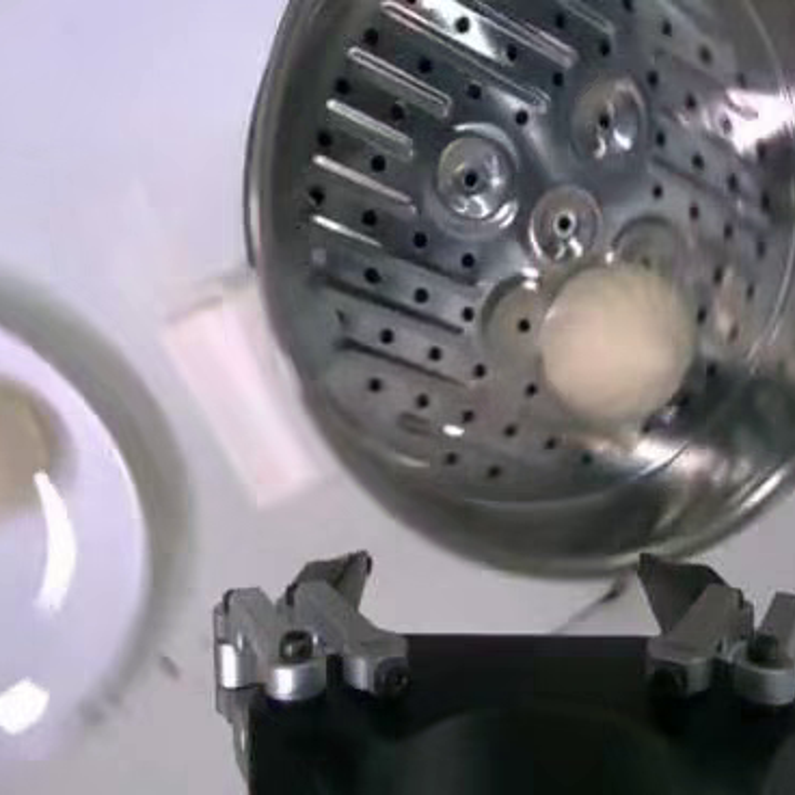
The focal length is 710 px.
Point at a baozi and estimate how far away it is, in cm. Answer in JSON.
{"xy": [616, 335], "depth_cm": 33.9}
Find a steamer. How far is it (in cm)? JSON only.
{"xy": [424, 132], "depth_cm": 32.2}
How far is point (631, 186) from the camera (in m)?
0.360
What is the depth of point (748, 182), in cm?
38.1
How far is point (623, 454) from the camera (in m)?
0.371
